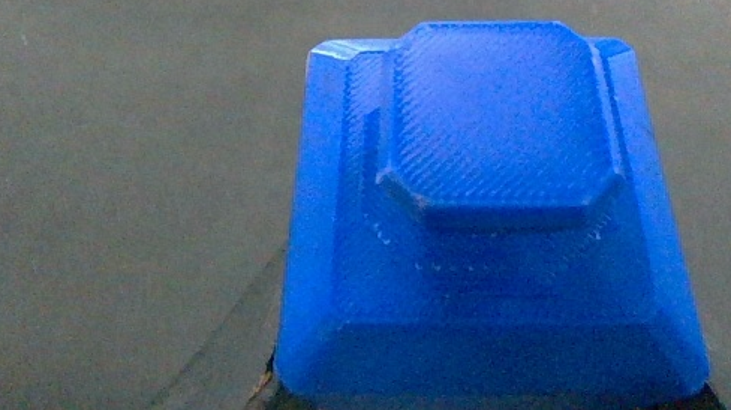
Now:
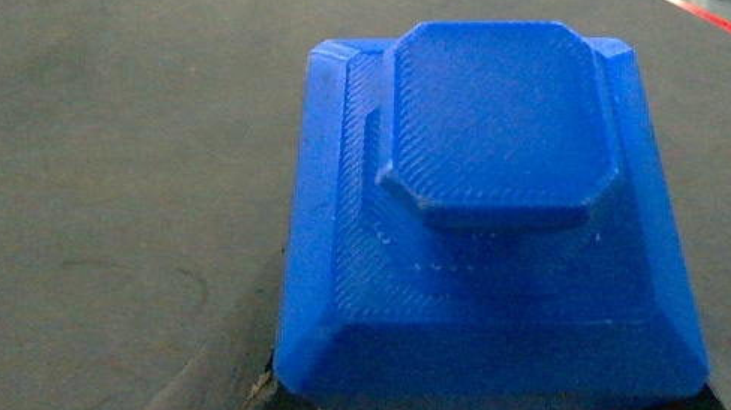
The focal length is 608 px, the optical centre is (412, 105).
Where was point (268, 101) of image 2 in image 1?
[667, 46]
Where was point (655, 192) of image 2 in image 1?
on the gripper
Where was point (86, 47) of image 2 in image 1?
out of view
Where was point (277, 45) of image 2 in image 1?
[664, 3]
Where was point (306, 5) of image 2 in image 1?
out of view
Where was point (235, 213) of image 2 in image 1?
[661, 123]
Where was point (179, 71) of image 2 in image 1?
[582, 8]
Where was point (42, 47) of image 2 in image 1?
out of view
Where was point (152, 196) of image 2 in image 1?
hidden
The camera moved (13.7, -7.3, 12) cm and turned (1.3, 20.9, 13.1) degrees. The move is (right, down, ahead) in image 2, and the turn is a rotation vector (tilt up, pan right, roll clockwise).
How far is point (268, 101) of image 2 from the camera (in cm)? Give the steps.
In image 1: (667, 46)
Lens distortion: small
With the camera's turn undone = (667, 46) rotated by (-1.3, -20.9, -13.1) degrees = (417, 36)
Shift in x = 417 - 268 = 149 px
Pixels from centre = 417 - 412 = 5 px
Depth = (focal length * move right - pixels from centre * move ahead) / shift = (608 * 13.7 - 5 * 12) / 149 = (8329.6 - 60) / 149 = 8269.6 / 149 = 55.5 cm
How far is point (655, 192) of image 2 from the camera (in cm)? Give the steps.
In image 1: it moves with the camera, so can't triangulate
Estimated depth ≈ 7.0 cm
